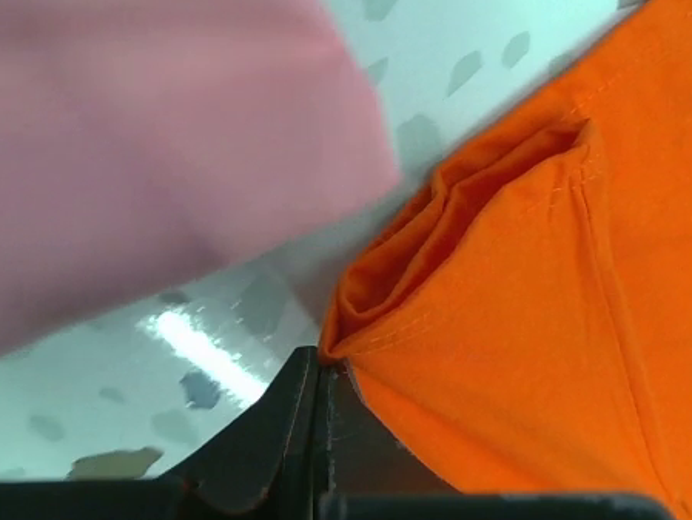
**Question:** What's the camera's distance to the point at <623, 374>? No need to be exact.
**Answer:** 22 cm.

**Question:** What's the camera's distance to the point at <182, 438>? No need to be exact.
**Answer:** 18 cm.

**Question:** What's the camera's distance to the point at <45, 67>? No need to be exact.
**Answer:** 13 cm.

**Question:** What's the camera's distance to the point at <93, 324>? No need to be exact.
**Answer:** 16 cm.

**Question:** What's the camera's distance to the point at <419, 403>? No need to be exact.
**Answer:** 19 cm.

